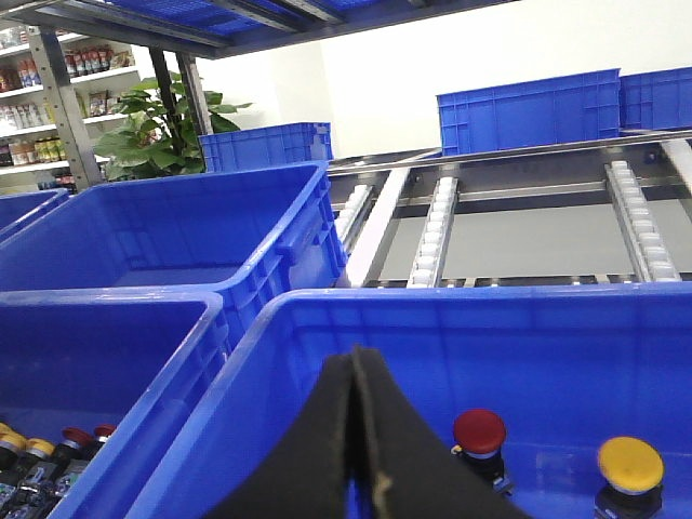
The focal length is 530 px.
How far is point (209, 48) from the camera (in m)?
2.086
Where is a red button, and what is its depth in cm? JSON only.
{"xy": [479, 427], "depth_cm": 40.1}
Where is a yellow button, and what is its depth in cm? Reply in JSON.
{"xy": [630, 464], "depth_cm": 35.0}
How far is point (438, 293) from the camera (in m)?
0.417
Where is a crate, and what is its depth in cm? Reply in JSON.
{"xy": [568, 108], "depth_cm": 131.4}
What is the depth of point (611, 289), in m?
0.378
